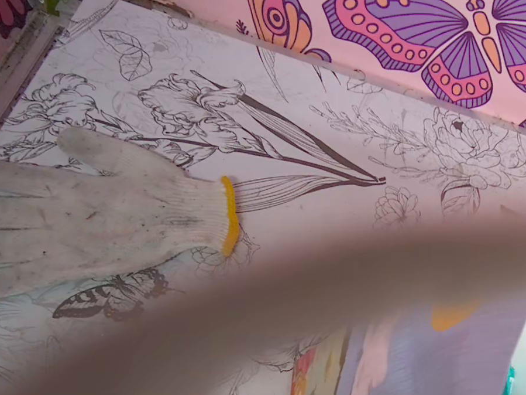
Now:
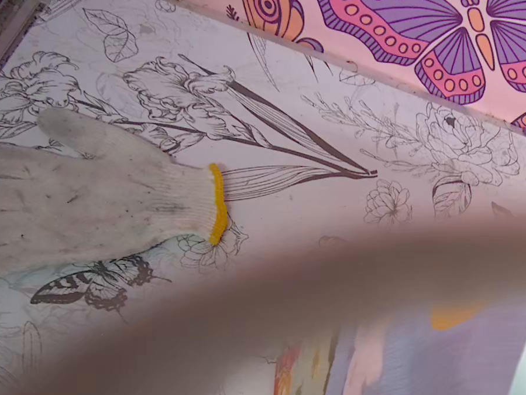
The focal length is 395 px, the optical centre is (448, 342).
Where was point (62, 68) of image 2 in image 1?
[80, 88]
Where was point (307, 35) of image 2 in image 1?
[315, 46]
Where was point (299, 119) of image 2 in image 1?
[308, 129]
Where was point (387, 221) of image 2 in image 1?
[395, 227]
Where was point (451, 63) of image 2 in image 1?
[457, 67]
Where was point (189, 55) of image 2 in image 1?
[201, 70]
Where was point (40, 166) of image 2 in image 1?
[60, 185]
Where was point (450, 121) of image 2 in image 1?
[457, 125]
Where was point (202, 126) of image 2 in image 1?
[214, 140]
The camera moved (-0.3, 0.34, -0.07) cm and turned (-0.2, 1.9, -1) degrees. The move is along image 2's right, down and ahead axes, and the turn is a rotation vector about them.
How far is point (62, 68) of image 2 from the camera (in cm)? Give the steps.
Match in image 1: (80, 88)
Lens distortion: small, but non-square pixels can throw off triangulation
Depth ~ 37.3 cm
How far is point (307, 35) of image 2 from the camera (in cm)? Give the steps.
Match in image 1: (315, 46)
Lens distortion: small, but non-square pixels can throw off triangulation
Depth ~ 48.3 cm
